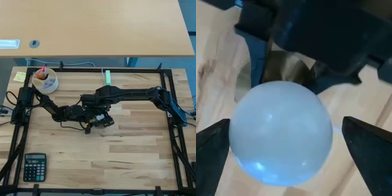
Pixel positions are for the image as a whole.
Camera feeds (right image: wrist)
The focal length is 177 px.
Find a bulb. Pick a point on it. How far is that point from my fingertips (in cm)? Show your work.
Where the fingertips would meet: pixel (287, 128), depth ≈ 10.9 cm
Bulb: pixel (281, 130), depth ≈ 9.6 cm
Ahead = object depth − fingertip depth = 9.6 − 10.9 = -1.3 cm
Right of the fingertips ≈ -0.4 cm
Down from the fingertips ≈ -0.1 cm
Distance = √(ahead² + right² + down²) = √((-1.3)² + (-0.4)² + (-0.1)²) = 1.4 cm
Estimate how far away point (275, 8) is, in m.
0.13
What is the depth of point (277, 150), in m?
0.10
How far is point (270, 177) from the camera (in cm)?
9.8
